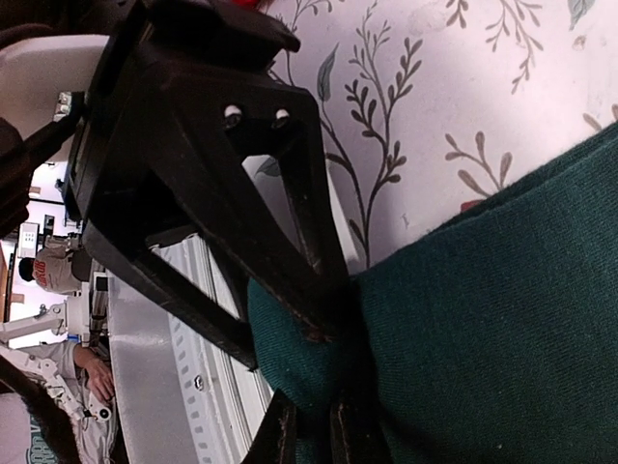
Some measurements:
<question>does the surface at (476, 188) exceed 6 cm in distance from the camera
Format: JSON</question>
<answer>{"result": true}</answer>
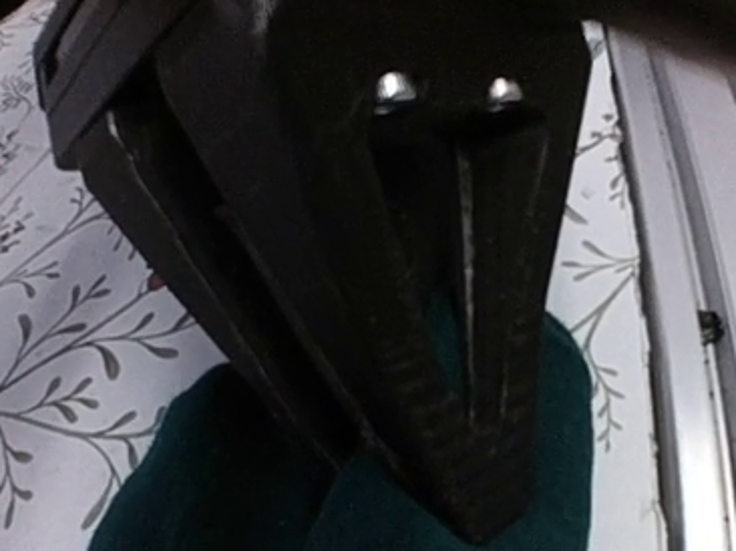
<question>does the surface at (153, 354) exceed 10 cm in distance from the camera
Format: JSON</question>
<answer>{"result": true}</answer>
